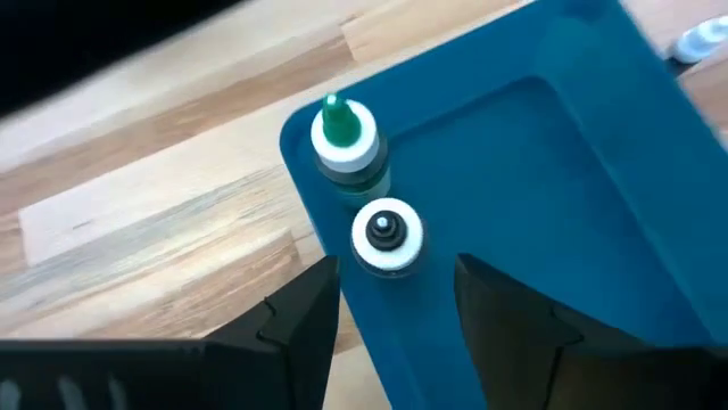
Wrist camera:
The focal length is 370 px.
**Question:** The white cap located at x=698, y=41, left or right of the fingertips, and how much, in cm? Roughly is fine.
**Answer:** 18 to the right

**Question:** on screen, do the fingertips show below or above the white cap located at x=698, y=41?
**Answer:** below

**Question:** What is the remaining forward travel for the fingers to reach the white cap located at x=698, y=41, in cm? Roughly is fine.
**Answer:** 13

